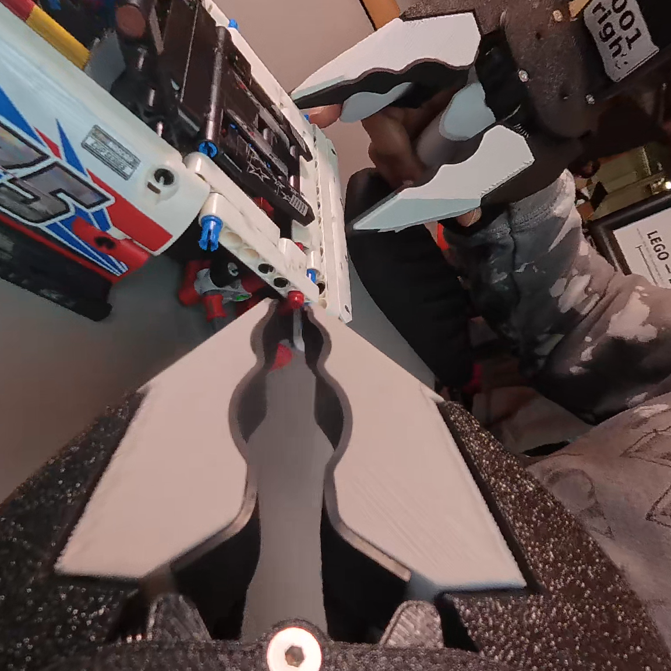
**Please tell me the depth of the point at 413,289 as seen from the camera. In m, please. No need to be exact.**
roughly 0.34 metres

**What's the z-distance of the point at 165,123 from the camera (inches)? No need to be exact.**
roughly 5 inches

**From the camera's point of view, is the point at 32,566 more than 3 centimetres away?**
yes

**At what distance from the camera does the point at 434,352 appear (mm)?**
roughly 357 millimetres

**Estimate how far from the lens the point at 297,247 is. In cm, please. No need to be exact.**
roughly 16 centimetres

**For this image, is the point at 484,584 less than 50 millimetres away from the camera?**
no

